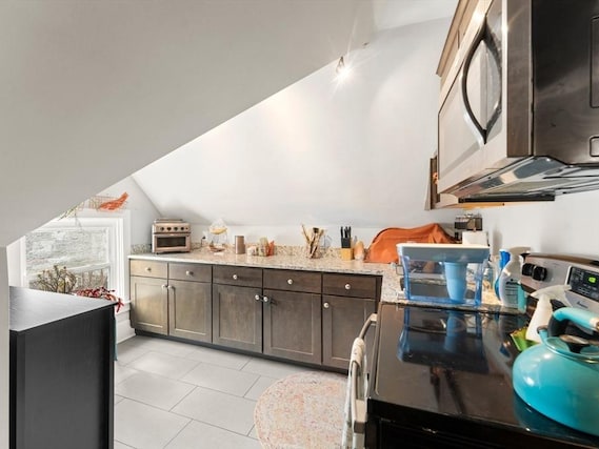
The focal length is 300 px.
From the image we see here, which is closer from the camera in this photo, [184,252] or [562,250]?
[562,250]

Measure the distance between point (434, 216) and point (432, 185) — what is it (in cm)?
89

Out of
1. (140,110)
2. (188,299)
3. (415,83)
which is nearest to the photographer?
(140,110)

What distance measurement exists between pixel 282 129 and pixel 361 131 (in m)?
0.66

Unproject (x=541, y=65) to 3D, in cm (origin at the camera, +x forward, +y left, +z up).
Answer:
(53, -42, 28)

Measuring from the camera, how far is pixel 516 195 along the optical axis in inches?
48.9

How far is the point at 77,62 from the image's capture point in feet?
1.82

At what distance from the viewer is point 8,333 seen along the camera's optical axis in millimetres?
872

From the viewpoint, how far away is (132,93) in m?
0.69

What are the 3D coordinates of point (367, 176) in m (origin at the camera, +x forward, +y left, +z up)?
(2.75, -0.62, 0.44)

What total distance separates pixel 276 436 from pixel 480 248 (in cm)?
162

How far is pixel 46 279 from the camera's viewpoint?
8.01 feet

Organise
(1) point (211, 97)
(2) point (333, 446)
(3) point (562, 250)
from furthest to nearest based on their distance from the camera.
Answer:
(2) point (333, 446), (3) point (562, 250), (1) point (211, 97)

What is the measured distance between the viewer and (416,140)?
241 centimetres

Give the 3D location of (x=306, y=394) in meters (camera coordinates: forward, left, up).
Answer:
(2.31, -0.05, -1.33)

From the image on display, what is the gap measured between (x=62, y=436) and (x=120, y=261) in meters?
2.47

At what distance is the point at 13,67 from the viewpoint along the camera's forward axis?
19.5 inches

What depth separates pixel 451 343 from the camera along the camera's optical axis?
1014mm

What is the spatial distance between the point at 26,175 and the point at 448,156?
4.41ft

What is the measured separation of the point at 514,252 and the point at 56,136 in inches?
67.9

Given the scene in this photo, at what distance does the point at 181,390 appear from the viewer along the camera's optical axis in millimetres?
2331

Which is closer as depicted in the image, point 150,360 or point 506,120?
point 506,120

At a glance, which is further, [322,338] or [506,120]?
[322,338]
